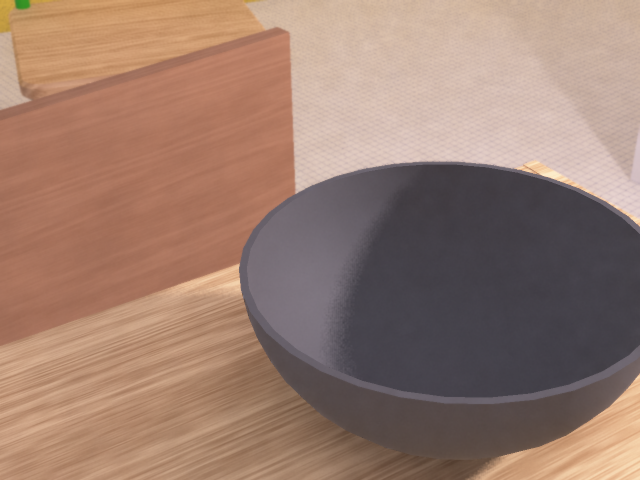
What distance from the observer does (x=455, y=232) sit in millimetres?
447

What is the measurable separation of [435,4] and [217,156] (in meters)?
2.40

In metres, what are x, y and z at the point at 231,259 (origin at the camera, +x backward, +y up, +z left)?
(-1.063, -0.021, 0.095)

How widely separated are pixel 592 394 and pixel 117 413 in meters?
0.19

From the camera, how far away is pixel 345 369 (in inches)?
16.05

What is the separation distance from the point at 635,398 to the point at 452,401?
0.12 meters

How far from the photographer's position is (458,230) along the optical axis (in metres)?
0.45

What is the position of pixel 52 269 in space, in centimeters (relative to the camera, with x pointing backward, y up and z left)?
(-92.0, -2.7, 24.8)

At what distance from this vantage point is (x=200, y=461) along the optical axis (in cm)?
37.3

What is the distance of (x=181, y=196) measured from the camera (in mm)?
983

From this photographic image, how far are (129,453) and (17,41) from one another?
4.972ft

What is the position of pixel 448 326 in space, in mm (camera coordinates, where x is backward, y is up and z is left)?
(-433, -38, -56)

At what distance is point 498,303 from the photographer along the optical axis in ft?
1.43

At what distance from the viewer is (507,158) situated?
7.635 feet

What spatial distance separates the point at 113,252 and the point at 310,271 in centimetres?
56.7

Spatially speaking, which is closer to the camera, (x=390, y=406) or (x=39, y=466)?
(x=390, y=406)

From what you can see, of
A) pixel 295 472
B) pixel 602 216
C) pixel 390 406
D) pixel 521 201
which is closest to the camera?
pixel 390 406

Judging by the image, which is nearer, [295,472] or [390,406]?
[390,406]

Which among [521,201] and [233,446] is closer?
[233,446]

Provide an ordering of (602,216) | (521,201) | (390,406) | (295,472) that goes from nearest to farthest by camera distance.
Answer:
(390,406) → (295,472) → (602,216) → (521,201)

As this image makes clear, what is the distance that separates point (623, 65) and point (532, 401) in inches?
104.29

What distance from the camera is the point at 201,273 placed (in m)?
1.04

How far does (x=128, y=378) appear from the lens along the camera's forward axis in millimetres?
415
